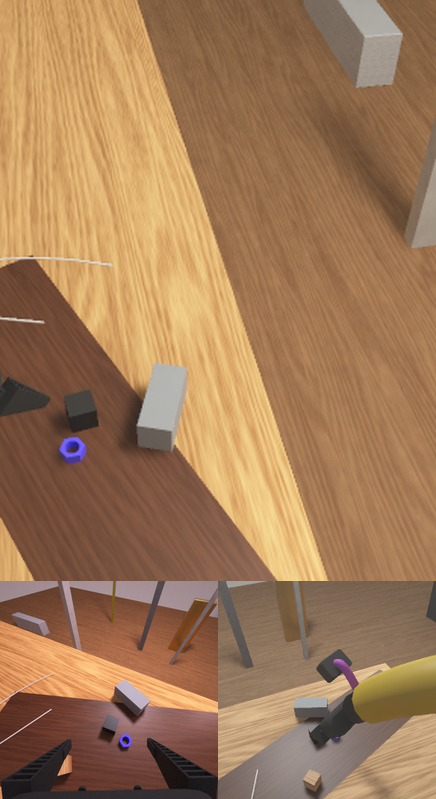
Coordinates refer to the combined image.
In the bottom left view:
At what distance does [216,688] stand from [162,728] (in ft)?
6.214

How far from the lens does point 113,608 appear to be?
2357 millimetres

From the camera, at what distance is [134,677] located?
0.383 metres

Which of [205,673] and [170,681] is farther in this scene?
[205,673]

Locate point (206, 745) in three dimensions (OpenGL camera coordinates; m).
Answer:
(0.238, -0.136, -0.260)

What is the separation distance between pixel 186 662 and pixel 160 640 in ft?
2.395

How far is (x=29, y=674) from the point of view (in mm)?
368

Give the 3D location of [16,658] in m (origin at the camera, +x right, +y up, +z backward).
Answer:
(-0.357, 0.121, -0.412)

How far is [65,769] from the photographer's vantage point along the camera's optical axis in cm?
19.8

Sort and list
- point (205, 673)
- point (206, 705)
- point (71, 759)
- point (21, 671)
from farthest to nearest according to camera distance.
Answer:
point (205, 673)
point (21, 671)
point (206, 705)
point (71, 759)

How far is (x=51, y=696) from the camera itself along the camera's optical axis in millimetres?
322

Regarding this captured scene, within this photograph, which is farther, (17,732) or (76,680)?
(76,680)

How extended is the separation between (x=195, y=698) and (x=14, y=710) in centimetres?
53.7

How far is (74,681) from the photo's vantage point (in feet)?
1.177

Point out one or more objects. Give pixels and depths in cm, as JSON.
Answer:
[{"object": "nut", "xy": [128, 740], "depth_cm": 25.1}, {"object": "block", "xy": [66, 766], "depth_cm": 20.1}, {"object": "cube", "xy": [110, 724], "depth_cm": 24.8}]

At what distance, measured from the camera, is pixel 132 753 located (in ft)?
0.800

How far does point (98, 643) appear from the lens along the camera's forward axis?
2.069 metres

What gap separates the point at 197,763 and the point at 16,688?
52.4 cm
